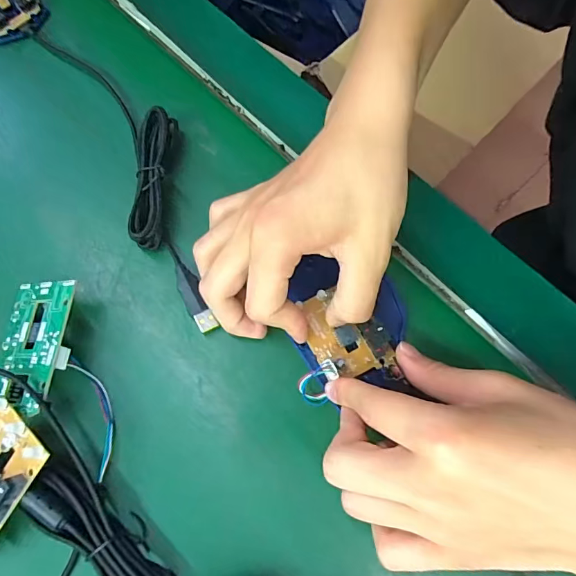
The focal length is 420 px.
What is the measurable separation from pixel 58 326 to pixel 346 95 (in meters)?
0.207

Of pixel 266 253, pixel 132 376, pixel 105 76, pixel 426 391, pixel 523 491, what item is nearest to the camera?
pixel 523 491

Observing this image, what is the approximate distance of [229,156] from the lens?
31.0 cm

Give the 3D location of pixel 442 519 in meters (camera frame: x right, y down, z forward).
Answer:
(0.066, 0.099, 0.180)

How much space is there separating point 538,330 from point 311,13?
0.674 metres

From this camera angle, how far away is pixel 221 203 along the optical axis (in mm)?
265

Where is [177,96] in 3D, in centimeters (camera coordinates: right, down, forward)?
(-8.5, -14.7, 32.5)

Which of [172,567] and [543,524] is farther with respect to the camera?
[172,567]

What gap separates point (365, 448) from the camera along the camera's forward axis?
0.200 meters

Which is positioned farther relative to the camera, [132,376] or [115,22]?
[115,22]

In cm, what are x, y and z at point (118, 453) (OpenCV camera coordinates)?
(-9.8, 9.6, 24.5)

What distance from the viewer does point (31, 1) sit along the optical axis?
339mm

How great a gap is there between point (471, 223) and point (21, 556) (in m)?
0.339

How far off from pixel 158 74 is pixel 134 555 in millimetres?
330

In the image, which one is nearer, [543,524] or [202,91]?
[543,524]

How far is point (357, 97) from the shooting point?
0.221m

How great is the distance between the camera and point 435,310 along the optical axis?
0.279 m

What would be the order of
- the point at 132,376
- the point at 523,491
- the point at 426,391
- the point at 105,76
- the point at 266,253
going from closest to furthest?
the point at 523,491
the point at 266,253
the point at 426,391
the point at 132,376
the point at 105,76

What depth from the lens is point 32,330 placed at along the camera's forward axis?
248 mm

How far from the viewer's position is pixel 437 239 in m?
0.291

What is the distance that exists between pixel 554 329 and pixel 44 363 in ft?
1.011

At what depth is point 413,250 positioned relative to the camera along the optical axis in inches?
11.38

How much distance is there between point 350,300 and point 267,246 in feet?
0.182
